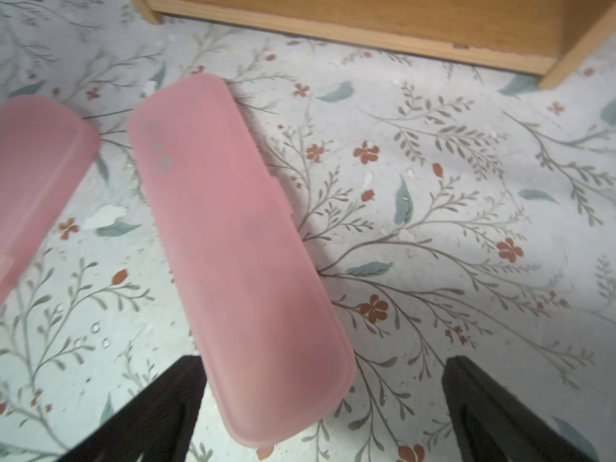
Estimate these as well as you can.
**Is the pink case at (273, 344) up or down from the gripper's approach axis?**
down

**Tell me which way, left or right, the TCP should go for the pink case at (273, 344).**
left

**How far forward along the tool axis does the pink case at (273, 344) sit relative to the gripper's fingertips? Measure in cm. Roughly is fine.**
4

